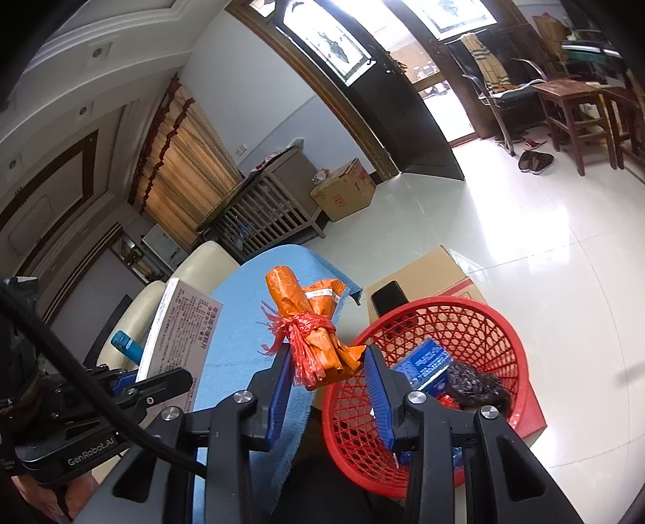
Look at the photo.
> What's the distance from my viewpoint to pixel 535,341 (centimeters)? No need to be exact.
Pixel 535,341 sits about 56 cm away.
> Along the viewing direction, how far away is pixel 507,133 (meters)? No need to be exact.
The depth is 1.09 m.
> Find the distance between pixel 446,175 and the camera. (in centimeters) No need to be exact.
Somewhere near 158 cm.
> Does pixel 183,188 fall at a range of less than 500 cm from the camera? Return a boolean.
True
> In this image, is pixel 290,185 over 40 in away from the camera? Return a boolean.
True
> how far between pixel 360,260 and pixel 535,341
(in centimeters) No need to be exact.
About 119 cm.
